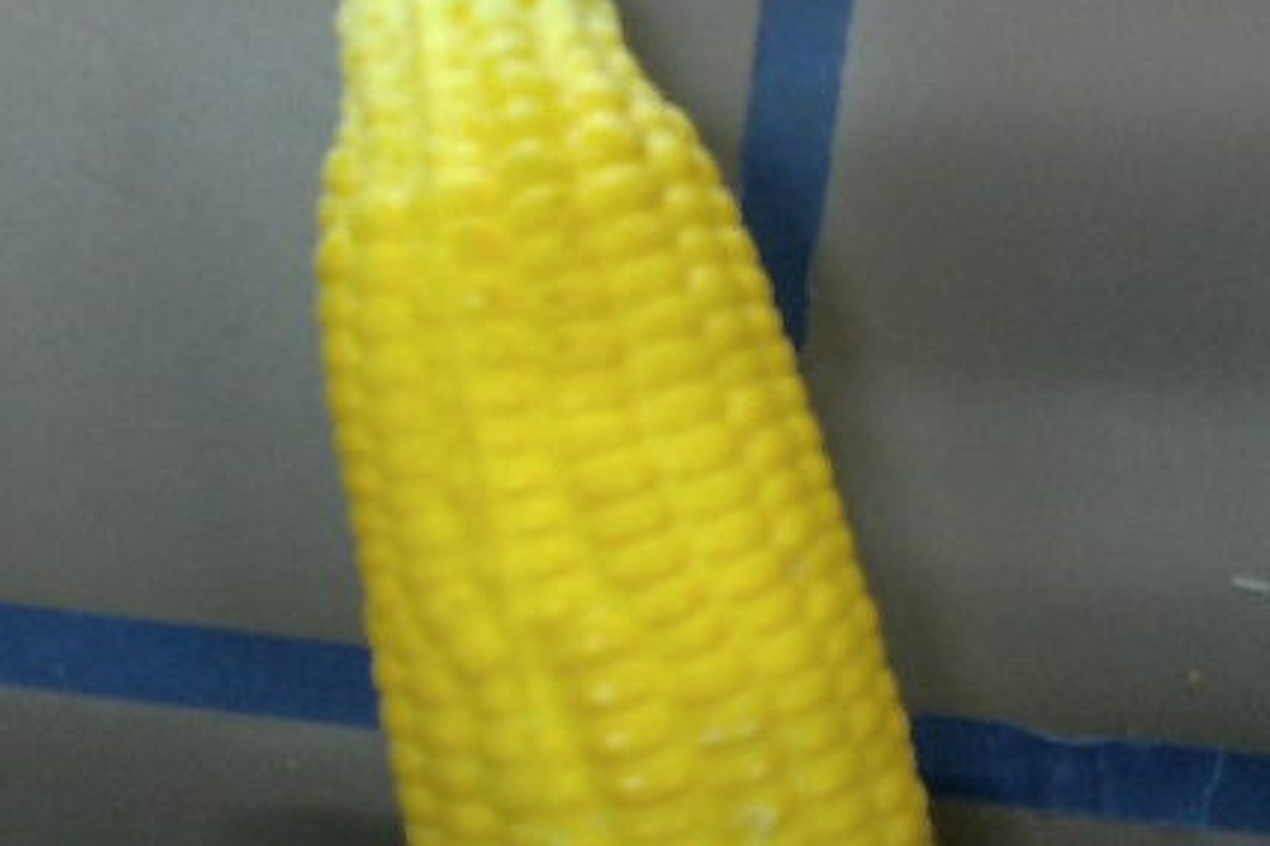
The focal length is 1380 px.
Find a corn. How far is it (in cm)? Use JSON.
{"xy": [627, 604], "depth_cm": 11.2}
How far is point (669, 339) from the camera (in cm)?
11.4
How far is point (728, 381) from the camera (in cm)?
11.6
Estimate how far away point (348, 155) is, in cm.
12.2
